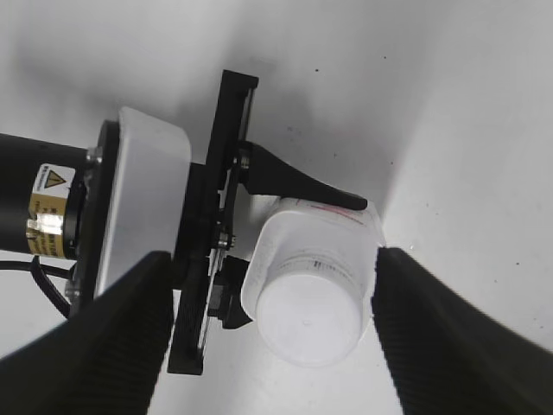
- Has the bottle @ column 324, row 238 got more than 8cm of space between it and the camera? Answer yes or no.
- yes
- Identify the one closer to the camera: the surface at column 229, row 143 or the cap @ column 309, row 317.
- the cap @ column 309, row 317
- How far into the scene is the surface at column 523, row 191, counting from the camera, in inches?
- approximately 9.9in
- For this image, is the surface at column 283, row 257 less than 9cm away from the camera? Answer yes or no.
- no
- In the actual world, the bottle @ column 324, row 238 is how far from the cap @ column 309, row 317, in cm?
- approximately 3.4cm
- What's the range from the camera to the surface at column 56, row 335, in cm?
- approximately 7.8cm
